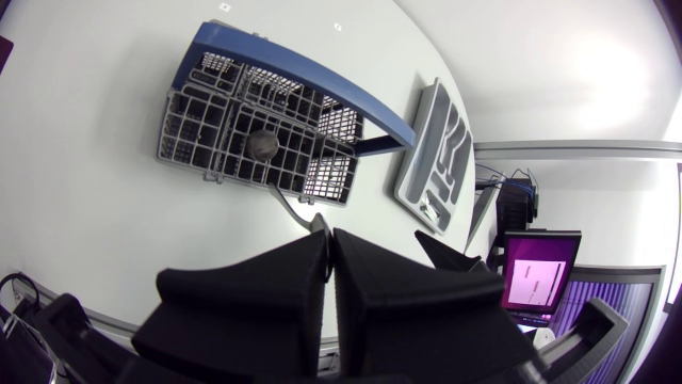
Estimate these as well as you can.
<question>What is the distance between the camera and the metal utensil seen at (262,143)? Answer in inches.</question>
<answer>Maybe 7.9 in.</answer>
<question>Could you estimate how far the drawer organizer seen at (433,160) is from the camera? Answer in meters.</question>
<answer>The drawer organizer seen at (433,160) sits about 0.563 m away.</answer>
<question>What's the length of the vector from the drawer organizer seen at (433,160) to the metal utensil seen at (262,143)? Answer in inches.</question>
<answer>About 18.8 in, straight-line.</answer>
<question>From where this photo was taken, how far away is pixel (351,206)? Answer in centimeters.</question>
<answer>It's roughly 45.2 cm from the lens.</answer>
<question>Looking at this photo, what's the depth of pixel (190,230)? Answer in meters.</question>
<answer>Maybe 0.279 m.</answer>
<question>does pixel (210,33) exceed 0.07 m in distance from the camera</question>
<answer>Yes</answer>
